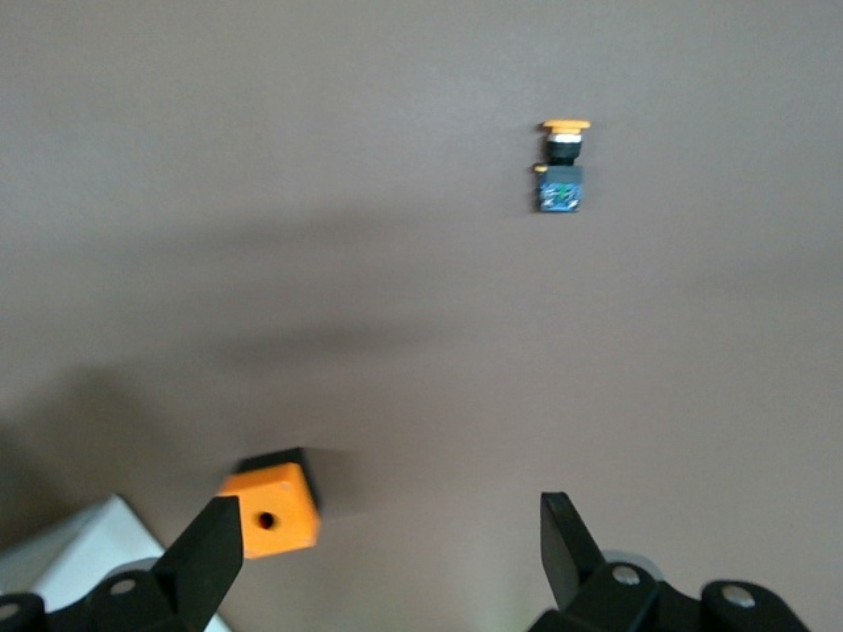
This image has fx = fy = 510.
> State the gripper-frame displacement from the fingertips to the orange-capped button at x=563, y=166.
Right by 5.2 in, up by 6.2 in, forward by 11.5 in.
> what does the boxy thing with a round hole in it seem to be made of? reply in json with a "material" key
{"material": "plastic"}
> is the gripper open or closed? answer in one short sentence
the gripper is open.
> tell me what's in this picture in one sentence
a black two-fingered gripper is over a plain grey surface with an orange and black box that has a hole in it, a small part with a yellow-orange cap and a blue end, and part of a white object at the lower left.
